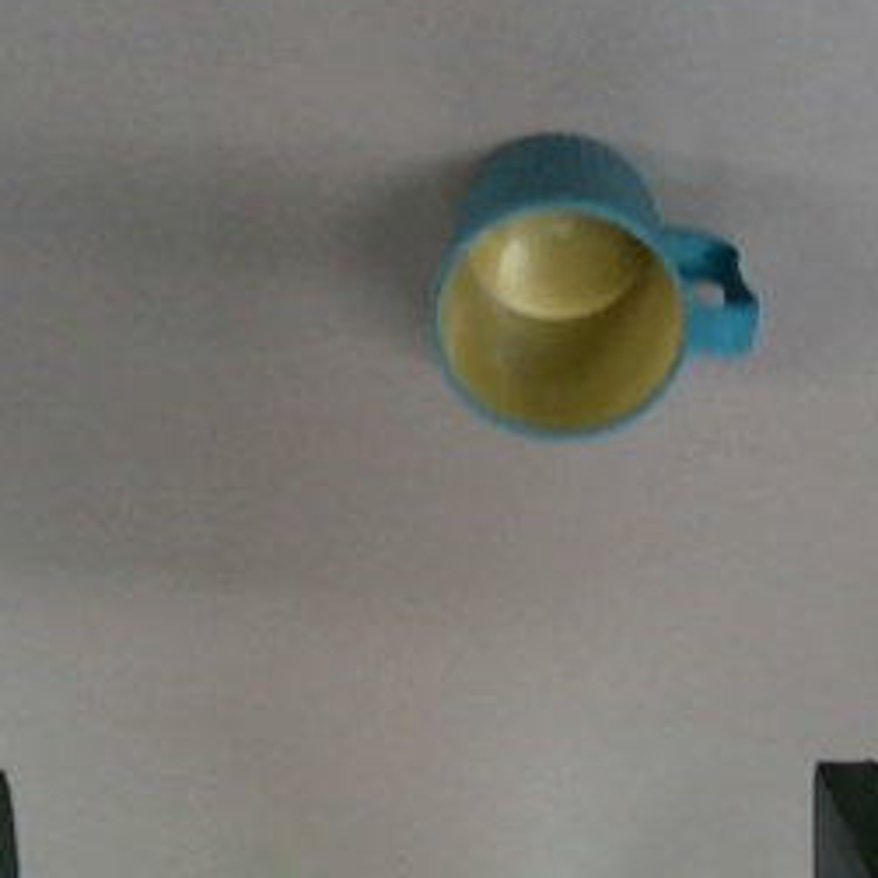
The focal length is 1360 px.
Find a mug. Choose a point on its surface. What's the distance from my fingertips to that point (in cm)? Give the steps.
Where the fingertips would meet: at (416, 788), depth ≈ 16.4 cm
Mug: at (571, 299), depth ≈ 51.9 cm
Forward = object depth - fingertip depth = 51.9 - 16.4 = 35.5 cm
Right of the fingertips ≈ 3.6 cm
Down from the fingertips ≈ -5.9 cm
Distance = √(forward² + right² + down²) = √(35.5² + 3.6² + (-5.9)²) = 36.2 cm
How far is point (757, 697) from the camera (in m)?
0.587
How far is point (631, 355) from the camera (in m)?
0.477
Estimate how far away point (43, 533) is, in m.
0.575
